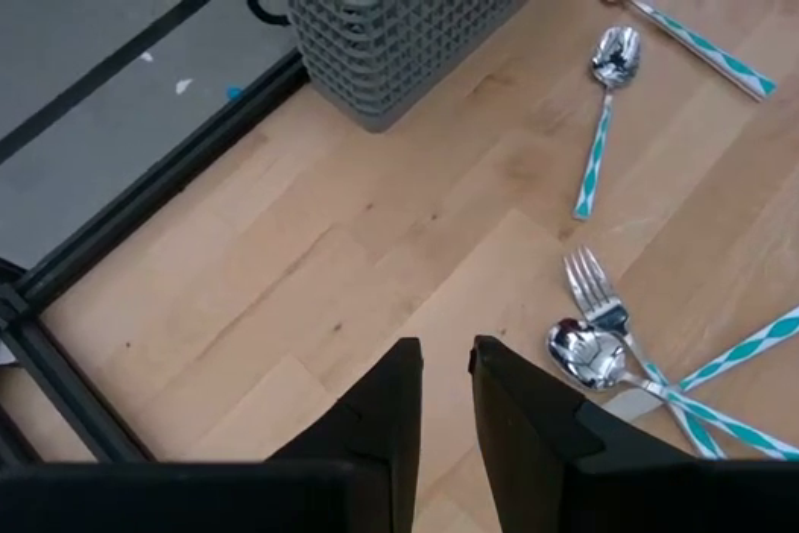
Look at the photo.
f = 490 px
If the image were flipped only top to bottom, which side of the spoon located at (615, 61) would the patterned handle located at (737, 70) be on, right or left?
right

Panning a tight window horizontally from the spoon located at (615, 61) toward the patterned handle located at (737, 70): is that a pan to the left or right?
right

